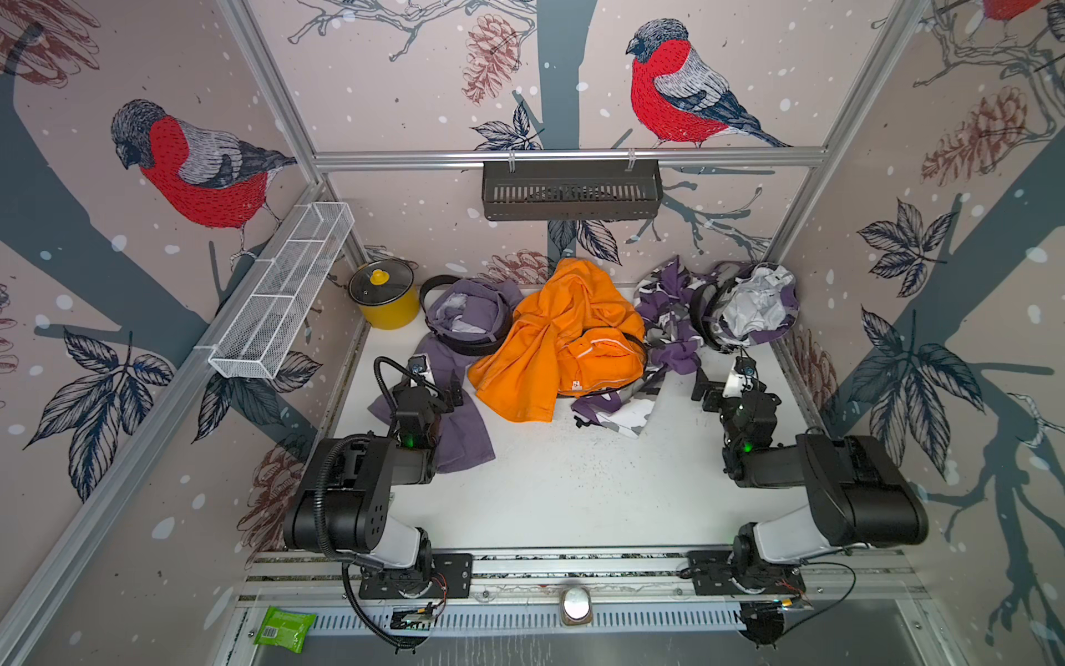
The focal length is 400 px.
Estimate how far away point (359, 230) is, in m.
1.118
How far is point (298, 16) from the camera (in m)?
0.753
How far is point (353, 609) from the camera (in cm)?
69.9
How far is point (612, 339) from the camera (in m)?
1.042
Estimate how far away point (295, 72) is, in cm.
81.7
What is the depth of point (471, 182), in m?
1.017
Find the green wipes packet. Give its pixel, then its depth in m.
(280, 628), 0.688 m
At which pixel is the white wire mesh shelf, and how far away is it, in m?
(277, 293), 0.791 m
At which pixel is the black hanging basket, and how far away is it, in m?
(527, 191), 1.082 m
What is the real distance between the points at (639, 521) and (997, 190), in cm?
77.1
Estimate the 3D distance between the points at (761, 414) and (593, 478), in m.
0.365
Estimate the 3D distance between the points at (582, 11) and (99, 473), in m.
1.043
